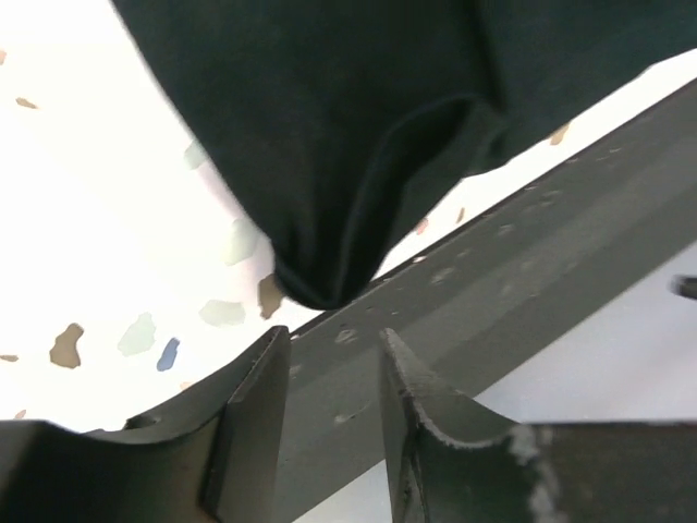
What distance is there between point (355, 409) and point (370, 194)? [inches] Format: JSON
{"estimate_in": 4.5}
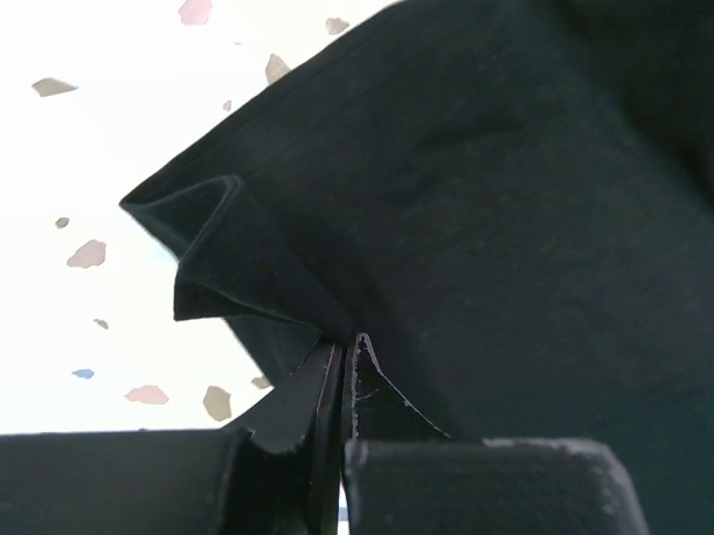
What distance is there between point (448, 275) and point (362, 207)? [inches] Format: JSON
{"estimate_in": 2.2}
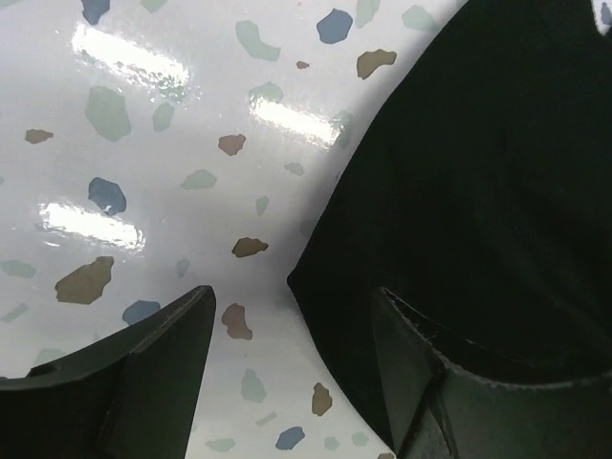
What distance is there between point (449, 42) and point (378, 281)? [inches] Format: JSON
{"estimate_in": 4.4}
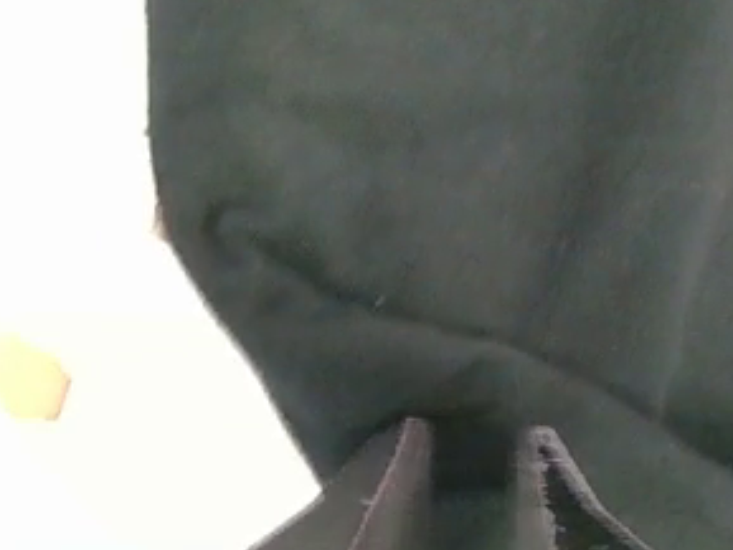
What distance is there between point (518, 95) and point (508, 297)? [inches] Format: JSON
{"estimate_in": 1.2}
